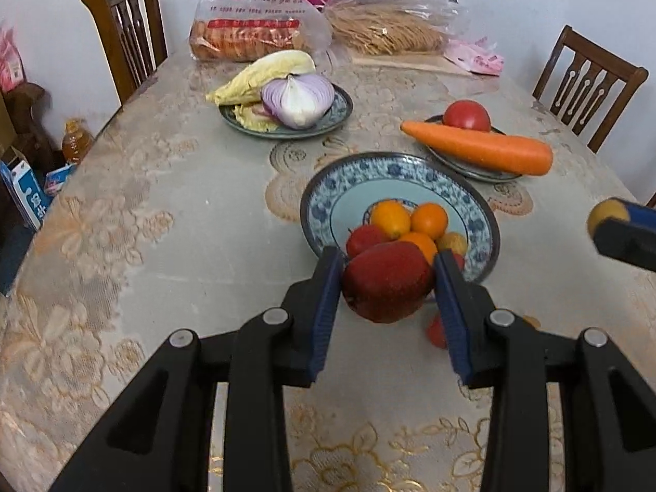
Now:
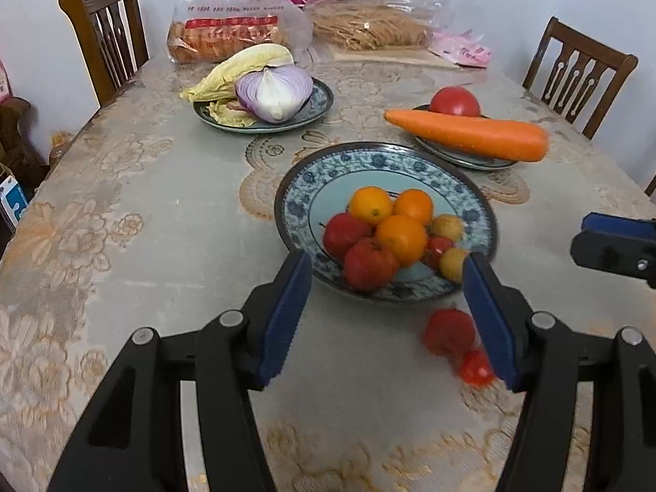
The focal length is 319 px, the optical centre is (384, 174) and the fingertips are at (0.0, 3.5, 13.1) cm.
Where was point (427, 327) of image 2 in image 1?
[432, 324]
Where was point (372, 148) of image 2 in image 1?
[388, 157]
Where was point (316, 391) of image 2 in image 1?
[334, 375]
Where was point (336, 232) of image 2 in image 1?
[358, 238]
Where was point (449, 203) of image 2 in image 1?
[457, 212]
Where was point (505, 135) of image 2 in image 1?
[513, 149]
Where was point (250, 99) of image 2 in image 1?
[275, 106]
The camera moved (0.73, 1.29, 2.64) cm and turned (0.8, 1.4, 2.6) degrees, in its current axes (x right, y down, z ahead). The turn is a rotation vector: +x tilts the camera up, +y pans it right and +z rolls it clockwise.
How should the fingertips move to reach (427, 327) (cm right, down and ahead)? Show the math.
Match in image 1: (432, 324)
Lens distortion: too large to triangulate
Depth by eye ≈ 16.7 cm
Right of the camera ≈ 2.4 cm
Down from the camera ≈ 8.8 cm
Offset = (right, down, depth) − fingertips = (2.4, 8.8, 16.7) − (0.0, 3.5, 13.1) = (2.4, 5.3, 3.6) cm
Is that point where the fingertips would close? no
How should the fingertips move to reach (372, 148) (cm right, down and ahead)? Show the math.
Match in image 1: (388, 157)
Lens distortion: too large to triangulate
Depth by eye ≈ 31.1 cm
Right of the camera = (x − centre x) × depth ÷ focal length = (372 − 384) × 31.1 ÷ 319 = -1.2 cm
Down from the camera = (y − centre y) × depth ÷ focal length = (148 − 174) × 31.1 ÷ 319 = -2.5 cm
Offset = (right, down, depth) − fingertips = (-1.2, -2.5, 31.1) − (0.0, 3.5, 13.1) = (-1.2, -6.0, 18.0) cm
Is that point where the fingertips would close? no
